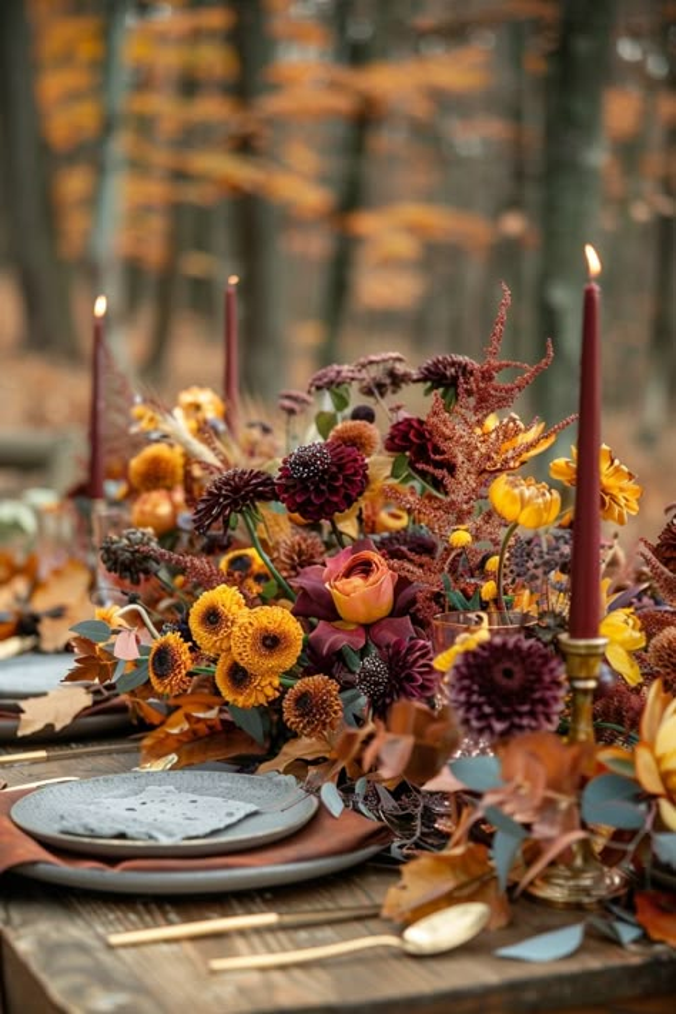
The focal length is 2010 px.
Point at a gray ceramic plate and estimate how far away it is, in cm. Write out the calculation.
Pixel: (194, 877)
Opposite edges: (14, 872), (380, 849)
Apparent span = √((380 - 14)² + (872 - 849)²) = 367 px
True span ≈ 27.2 cm
Depth = focal length × true span / apparent span = 2010 × 27.2 / 367 = 149.0 cm
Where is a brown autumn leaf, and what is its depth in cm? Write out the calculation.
Pixel: (447, 884)
Opposite edges: (387, 893), (497, 880)
Apparent span = √((497 - 387)² + (893 - 880)²) = 111 px
True span ≈ 8.1 cm
Depth = focal length × true span / apparent span = 2010 × 8.1 / 111 = 146.7 cm
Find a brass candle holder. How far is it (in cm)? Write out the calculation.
Pixel: (582, 862)
Opposite edges: (576, 907), (582, 639)
Apparent span = √((582 - 576)² + (907 - 639)²) = 268 px
True span ≈ 19.7 cm
Depth = focal length × true span / apparent span = 2010 × 19.7 / 268 = 147.8 cm
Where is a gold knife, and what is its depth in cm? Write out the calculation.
Pixel: (240, 924)
Opposite edges: (106, 939), (380, 910)
Apparent span = √((380 - 106)² + (939 - 910)²) = 276 px
True span ≈ 19.9 cm
Depth = focal length × true span / apparent span = 2010 × 19.9 / 276 = 144.9 cm
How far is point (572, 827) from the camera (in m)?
1.44
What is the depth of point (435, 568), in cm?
176.4
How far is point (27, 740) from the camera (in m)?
2.02
